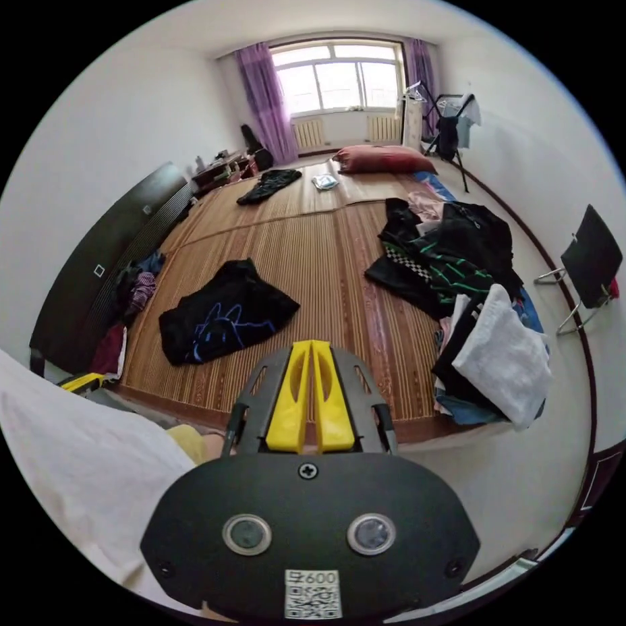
depth to pixel x=419, y=206 (m): 0.91
pixel x=198, y=189 depth estimate (m): 2.22
Distance (pixel x=314, y=209, pixel x=179, y=212) (m): 1.94
distant one of pixel x=314, y=209, pixel x=179, y=212: pixel x=179, y=212
camera-to-pixel x=448, y=401 distance (m): 0.45
distance from camera to pixel x=244, y=238 (m): 1.20
distance pixel x=198, y=189 to pixel x=244, y=238 (m): 2.14
